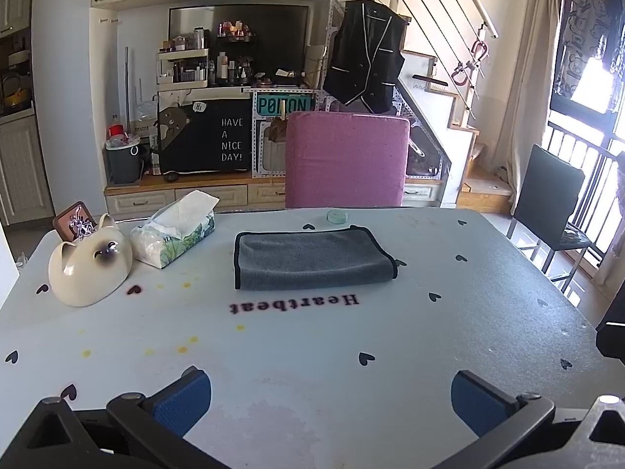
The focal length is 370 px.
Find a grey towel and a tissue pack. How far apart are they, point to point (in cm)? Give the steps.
Grey towel: at (335, 257), depth ≈ 71.4 cm
Tissue pack: at (175, 228), depth ≈ 64.8 cm
Offset in the image plane ≈ 31.1 cm
Depth offset = 71.4 - 64.8 = 6.6 cm
Total distance = √(offset in the image plane² + depth offset²) = √(31.1² + 6.6²) = 31.8 cm
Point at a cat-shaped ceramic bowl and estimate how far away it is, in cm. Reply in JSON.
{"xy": [88, 268], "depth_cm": 51.8}
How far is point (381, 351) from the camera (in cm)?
54.6
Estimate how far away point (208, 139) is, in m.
2.088
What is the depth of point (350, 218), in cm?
87.8
